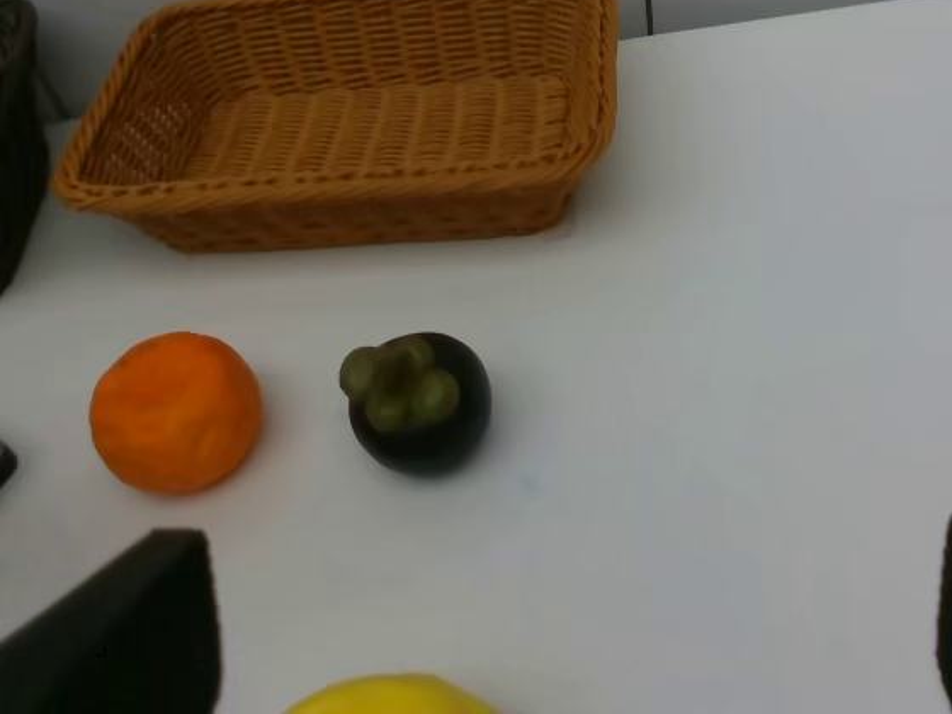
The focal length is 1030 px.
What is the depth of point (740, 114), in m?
0.604
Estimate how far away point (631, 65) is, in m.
0.655
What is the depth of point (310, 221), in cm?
54.1
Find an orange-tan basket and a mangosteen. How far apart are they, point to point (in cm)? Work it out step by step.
Orange-tan basket: at (340, 194), depth ≈ 50.1 cm
Mangosteen: at (419, 400), depth ≈ 42.1 cm
Gap in the image plane ≈ 10.4 cm
Depth gap = 50.1 - 42.1 = 8.0 cm
Total distance = √(gap in the image plane² + depth gap²) = √(10.4² + 8.0²) = 13.1 cm
